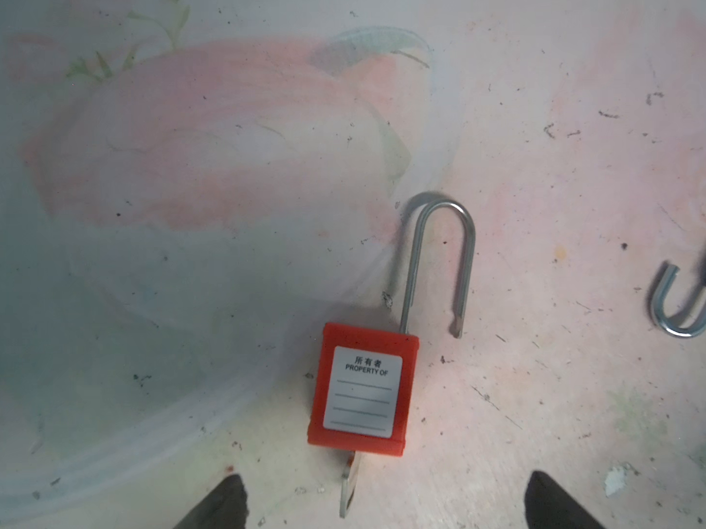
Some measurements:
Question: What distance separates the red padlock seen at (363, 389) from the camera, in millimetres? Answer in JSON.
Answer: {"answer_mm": 126}

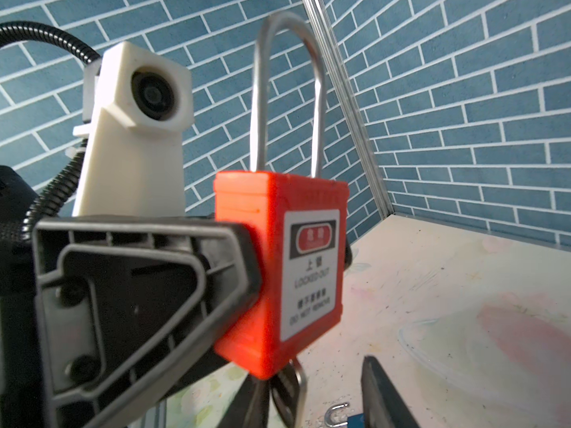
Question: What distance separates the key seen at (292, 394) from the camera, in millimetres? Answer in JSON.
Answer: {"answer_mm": 82}

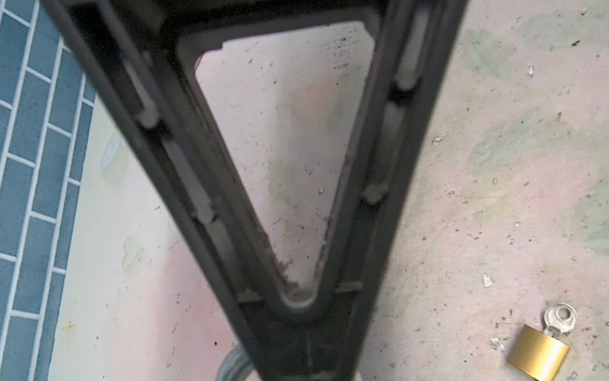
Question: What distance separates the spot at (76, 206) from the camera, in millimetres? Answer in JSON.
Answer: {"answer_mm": 610}

